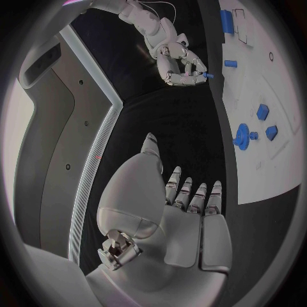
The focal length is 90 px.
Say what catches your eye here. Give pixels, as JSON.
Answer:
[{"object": "small blue peg", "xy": [208, 74]}]

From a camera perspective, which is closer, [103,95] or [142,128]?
[142,128]

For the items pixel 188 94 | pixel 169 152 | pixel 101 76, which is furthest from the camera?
pixel 101 76

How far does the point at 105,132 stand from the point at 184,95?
1.28 metres

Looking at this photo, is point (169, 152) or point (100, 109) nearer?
point (169, 152)

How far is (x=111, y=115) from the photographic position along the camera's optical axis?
1372mm

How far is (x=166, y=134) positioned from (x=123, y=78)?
133.5 centimetres

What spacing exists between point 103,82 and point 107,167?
1311mm

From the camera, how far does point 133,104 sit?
1475 mm

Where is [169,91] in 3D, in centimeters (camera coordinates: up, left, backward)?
(78.4, -23.9, -120.3)

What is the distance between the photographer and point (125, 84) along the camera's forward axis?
56.69 inches

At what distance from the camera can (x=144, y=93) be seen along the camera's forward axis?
1528 mm

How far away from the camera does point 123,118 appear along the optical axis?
1.39m

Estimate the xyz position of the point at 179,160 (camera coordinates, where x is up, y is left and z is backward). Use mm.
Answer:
(-44, -202, -681)

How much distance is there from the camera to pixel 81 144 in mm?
993

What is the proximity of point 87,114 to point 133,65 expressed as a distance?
1004 millimetres

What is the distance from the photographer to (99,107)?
3.988ft

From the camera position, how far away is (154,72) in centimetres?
117.8
